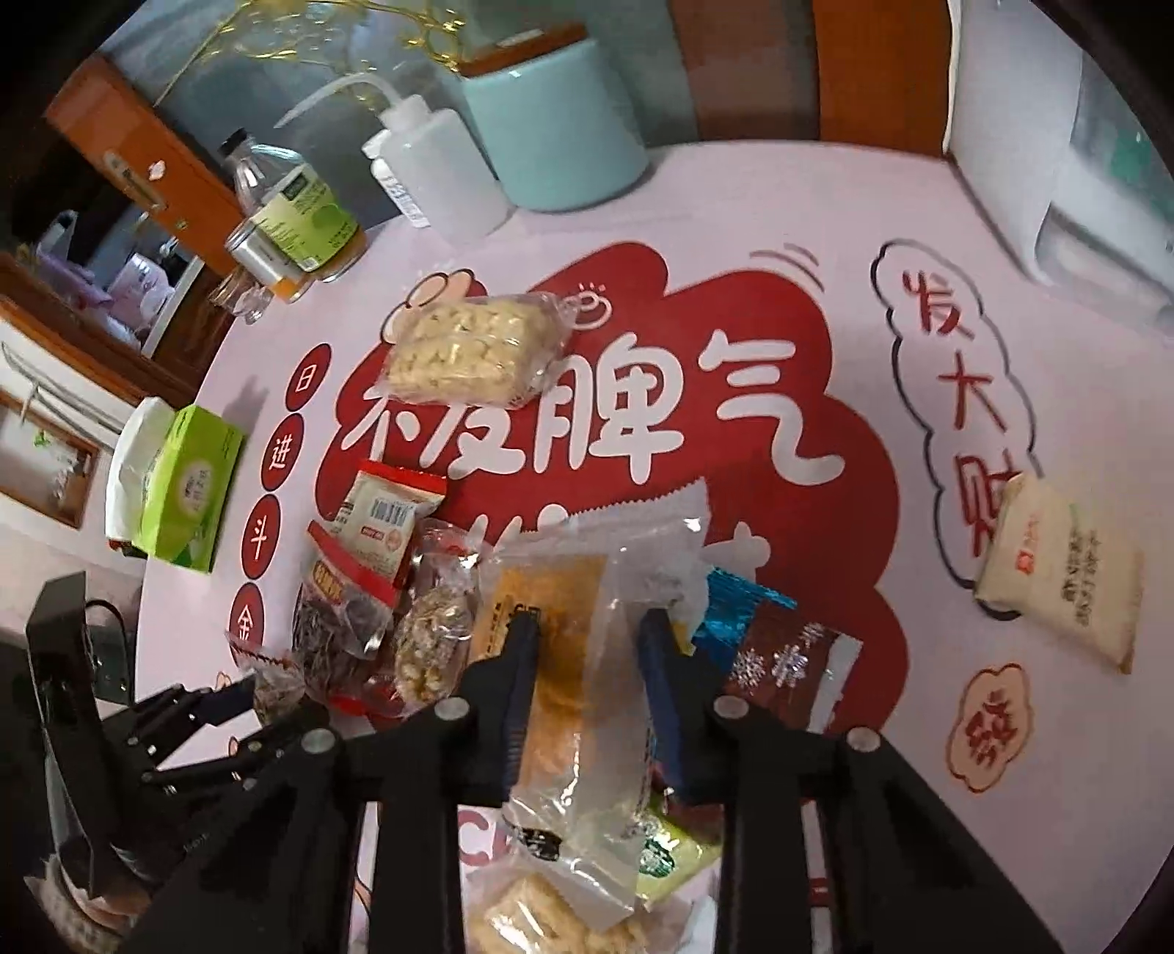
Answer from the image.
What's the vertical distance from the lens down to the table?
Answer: ~180 mm
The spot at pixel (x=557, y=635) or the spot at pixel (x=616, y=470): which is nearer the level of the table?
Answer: the spot at pixel (x=616, y=470)
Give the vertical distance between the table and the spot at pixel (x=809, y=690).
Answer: ~15 mm
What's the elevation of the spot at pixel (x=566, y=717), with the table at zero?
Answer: ~60 mm
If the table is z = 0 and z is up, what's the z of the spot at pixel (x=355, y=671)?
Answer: ~20 mm
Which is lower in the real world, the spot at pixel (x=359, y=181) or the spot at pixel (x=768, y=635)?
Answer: the spot at pixel (x=768, y=635)
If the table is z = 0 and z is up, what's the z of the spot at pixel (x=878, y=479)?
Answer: ~0 mm
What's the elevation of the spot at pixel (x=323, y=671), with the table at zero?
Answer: ~23 mm
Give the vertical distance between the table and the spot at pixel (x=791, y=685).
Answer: ~18 mm
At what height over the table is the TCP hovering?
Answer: ~51 mm
